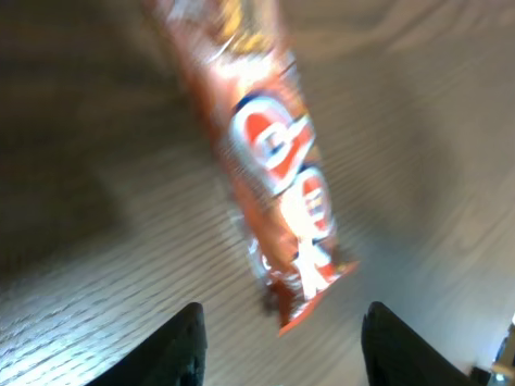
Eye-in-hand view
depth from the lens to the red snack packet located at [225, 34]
approx. 11.1 cm
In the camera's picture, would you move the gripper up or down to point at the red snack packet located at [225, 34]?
up
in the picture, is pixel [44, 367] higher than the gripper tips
no
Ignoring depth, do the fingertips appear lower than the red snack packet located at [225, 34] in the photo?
yes
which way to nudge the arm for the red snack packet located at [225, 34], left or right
left
